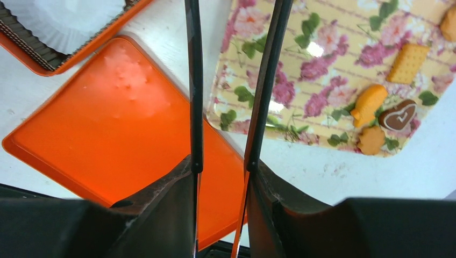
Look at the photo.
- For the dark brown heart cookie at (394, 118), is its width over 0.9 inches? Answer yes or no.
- Yes.
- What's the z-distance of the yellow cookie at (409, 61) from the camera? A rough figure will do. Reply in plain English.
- The estimated depth of the yellow cookie at (409, 61) from the camera is 11 inches.
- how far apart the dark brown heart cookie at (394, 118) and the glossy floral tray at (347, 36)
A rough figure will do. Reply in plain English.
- In the real scene, the dark brown heart cookie at (394, 118) and the glossy floral tray at (347, 36) are separated by 6 inches, point to point.
